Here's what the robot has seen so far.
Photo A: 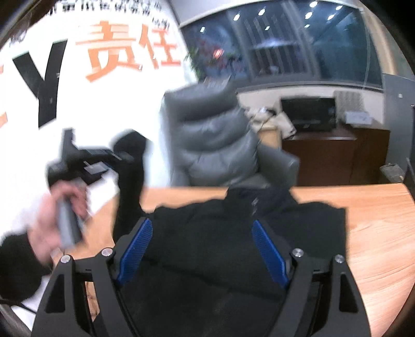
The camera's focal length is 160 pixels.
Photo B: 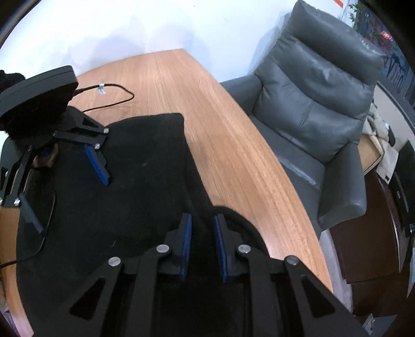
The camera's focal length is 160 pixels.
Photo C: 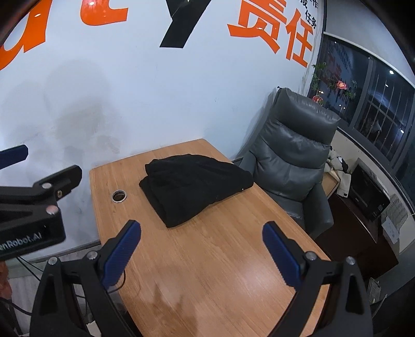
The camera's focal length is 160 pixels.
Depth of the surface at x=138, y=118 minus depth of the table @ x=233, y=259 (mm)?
200 millimetres.
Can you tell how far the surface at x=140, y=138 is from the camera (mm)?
771 millimetres.
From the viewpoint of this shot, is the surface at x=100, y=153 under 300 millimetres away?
No.
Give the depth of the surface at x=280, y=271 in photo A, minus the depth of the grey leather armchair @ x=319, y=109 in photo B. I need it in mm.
-488 millimetres.
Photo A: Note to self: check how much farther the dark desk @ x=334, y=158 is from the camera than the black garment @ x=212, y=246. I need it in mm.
605 millimetres.
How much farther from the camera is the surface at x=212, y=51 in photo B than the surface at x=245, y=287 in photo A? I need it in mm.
325 millimetres.
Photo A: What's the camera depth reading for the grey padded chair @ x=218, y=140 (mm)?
1034 millimetres.
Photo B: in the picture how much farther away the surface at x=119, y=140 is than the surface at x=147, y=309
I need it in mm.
151 millimetres.
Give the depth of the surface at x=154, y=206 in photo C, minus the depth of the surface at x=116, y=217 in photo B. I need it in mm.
450 millimetres.
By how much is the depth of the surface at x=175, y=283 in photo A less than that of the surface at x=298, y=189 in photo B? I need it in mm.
293 millimetres.
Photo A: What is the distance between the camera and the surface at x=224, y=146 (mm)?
1049 millimetres.
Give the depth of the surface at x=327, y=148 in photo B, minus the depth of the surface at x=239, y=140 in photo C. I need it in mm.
-677 millimetres.
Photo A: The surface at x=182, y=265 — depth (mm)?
333 millimetres.
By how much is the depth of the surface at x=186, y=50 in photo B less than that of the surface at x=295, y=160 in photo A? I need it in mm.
200 millimetres.
